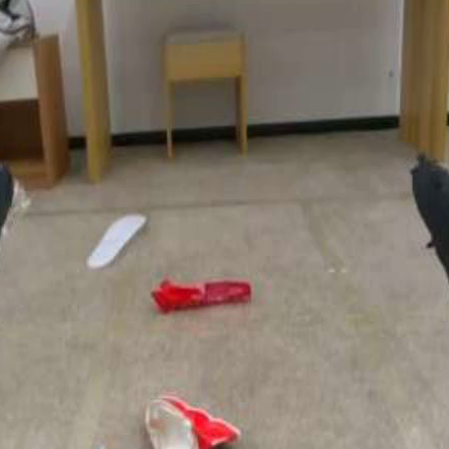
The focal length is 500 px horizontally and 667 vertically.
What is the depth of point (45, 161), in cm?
202.6
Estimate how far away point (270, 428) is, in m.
0.823
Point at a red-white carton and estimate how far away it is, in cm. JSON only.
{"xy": [187, 429], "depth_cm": 76.7}
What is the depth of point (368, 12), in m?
2.215
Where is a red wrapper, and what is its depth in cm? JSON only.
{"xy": [201, 292], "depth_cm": 114.3}
